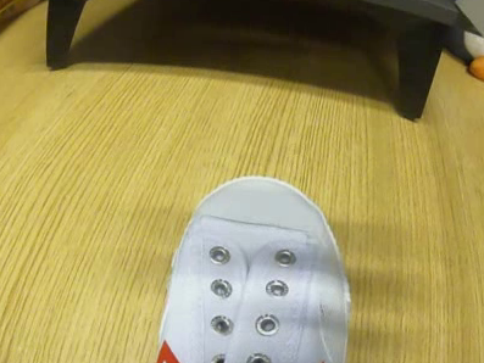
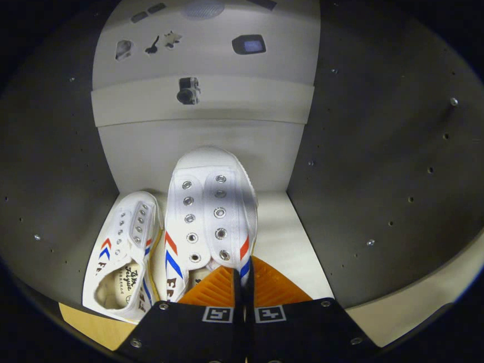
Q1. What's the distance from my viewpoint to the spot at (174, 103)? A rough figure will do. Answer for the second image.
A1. 224 mm

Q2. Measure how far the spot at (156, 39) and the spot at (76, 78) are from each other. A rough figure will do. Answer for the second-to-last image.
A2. 86 mm

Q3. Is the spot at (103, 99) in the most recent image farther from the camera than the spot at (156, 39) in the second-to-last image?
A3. No

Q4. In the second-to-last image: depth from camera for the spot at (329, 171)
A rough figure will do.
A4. 251 mm

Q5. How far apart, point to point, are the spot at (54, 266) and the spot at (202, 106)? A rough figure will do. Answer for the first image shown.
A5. 157 mm

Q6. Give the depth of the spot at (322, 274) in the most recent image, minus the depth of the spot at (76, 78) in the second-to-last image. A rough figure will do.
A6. -99 mm

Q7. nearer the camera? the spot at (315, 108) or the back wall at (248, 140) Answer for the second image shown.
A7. The spot at (315, 108)

